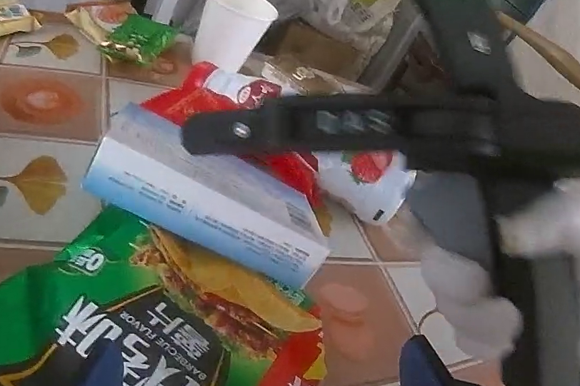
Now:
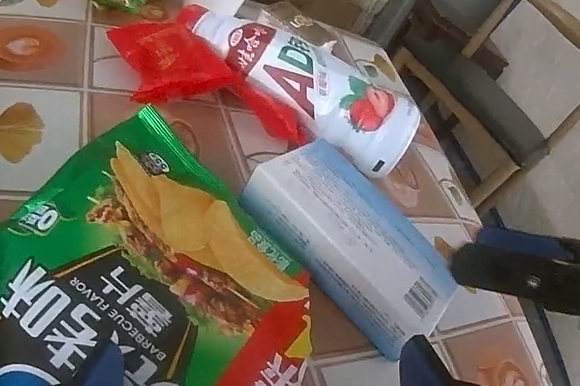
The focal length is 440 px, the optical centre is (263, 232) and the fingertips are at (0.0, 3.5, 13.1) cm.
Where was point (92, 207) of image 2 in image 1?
[134, 252]
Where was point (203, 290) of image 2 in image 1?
[231, 322]
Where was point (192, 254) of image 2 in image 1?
[219, 292]
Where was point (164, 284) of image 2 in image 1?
[199, 317]
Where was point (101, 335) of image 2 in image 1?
[149, 359]
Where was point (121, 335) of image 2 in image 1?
[168, 359]
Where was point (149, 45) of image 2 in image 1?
[163, 102]
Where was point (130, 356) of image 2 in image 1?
[176, 376]
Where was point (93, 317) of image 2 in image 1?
[143, 345]
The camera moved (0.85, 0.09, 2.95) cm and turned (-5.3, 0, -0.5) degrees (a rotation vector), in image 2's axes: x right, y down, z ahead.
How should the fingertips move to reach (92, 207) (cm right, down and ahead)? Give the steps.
Match in image 1: (134, 252)
Lens distortion: too large to triangulate
Estimated depth ≈ 16.3 cm
Right of the camera ≈ -6.7 cm
Down from the camera ≈ -0.9 cm
From the fingertips = (right, down, depth) − fingertips = (-6.7, -0.9, 16.3) − (0.0, 3.5, 13.1) = (-6.7, -4.4, 3.2) cm
Between the fingers? no
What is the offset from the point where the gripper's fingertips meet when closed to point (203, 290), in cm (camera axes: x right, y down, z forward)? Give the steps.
Match in image 1: (231, 322)
Lens distortion: small
With the camera's turn undone = (231, 322) rotated by (5.3, 0, 0.5) degrees = (231, 280)
Shift in x = 231 − 203 = 28 px
Pixels from centre = 231 − 263 = -32 px
Depth = (focal length × move right − pixels from centre × move ahead) ÷ shift = (440 × 0.85 − (-32) × 2.95) ÷ 28 = (374 − (-94.4)) ÷ 28 = 468.4 ÷ 28 = 16.7 cm
Right of the camera = (x − centre x) × depth ÷ focal length = (203 − 263) × 16.7 ÷ 440 = -2.3 cm
Down from the camera = (y − centre y) × depth ÷ focal length = (290 − 232) × 16.7 ÷ 440 = 2.2 cm
From the fingertips = (right, down, depth) − fingertips = (-2.3, 2.2, 16.7) − (0.0, 3.5, 13.1) = (-2.3, -1.3, 3.6) cm
Between the fingers? no
